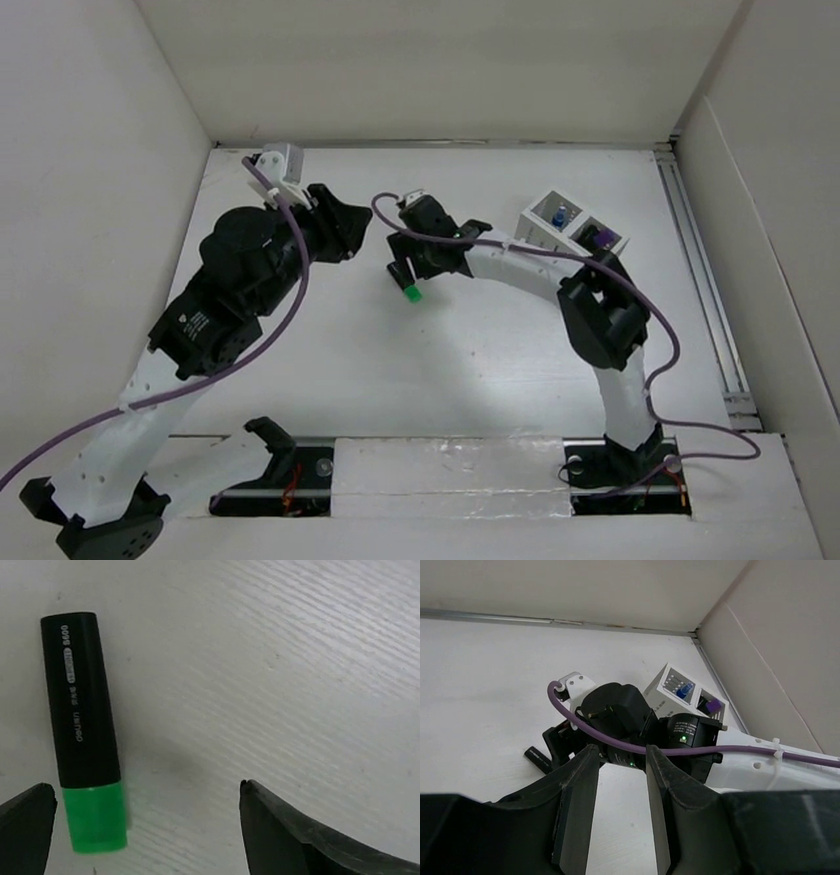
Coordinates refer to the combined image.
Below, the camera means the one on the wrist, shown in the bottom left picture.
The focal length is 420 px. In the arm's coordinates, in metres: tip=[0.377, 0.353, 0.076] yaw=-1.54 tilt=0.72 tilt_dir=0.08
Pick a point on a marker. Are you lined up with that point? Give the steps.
Marker: pixel (82, 734)
Going straight down, the gripper lands at: (154, 764)
Offset right in the image: about -0.028 m
Offset up in the image: about 0.017 m
Image right, in the arm's axes = (cos(yaw), sin(yaw)) = (cos(-1.54), sin(-1.54)) = (0.031, -1.000)
Image up, in the arm's axes = (-sin(yaw), cos(yaw)) = (1.000, 0.031)
Move = offset right * image right + offset up * image up = -0.028 * (0.031, -1.000) + 0.017 * (1.000, 0.031) = (0.016, 0.029) m
Goal = tip + move = (0.377, 0.353) + (0.016, 0.029) = (0.393, 0.382) m
Distance to move = sqrt(0.016^2 + 0.029^2) = 0.033 m
Lined up (within 0.02 m)? 0.033 >= 0.02, so no
